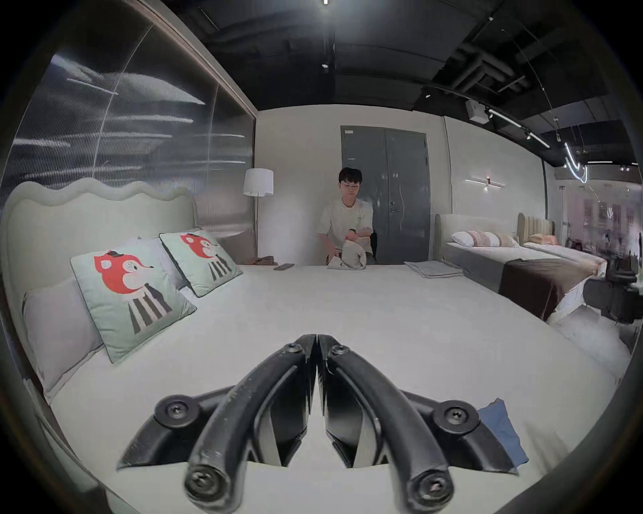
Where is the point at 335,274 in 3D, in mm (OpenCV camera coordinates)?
(80, 105, 1110)

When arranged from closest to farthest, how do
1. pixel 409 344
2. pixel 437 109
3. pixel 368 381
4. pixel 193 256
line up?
pixel 368 381 < pixel 409 344 < pixel 193 256 < pixel 437 109

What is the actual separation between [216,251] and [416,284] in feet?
3.68

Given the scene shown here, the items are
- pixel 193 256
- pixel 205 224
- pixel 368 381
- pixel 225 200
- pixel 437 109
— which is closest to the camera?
pixel 368 381

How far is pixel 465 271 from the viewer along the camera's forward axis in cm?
197.9

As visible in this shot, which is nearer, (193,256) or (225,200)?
(193,256)

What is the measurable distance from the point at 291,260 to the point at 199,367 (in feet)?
8.27

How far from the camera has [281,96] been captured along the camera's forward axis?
239.2cm

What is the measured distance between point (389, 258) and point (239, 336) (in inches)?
106.93

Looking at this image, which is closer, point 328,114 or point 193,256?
point 193,256

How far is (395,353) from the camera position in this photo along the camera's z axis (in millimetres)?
427

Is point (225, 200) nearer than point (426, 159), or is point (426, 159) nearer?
point (225, 200)

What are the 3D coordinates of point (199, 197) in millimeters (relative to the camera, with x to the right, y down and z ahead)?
(-1124, -540, 1466)

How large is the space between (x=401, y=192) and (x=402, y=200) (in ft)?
0.45

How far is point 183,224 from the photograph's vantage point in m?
1.17

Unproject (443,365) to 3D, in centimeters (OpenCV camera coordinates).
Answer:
(29.5, 26.4, 35.0)

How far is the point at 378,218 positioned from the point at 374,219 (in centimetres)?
7.7

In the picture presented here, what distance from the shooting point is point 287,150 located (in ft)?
8.48

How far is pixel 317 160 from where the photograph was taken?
260.5cm

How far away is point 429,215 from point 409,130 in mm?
1446

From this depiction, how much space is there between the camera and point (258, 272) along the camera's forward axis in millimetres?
1174

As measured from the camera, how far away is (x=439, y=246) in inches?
104.16

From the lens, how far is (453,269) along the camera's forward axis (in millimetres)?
1037
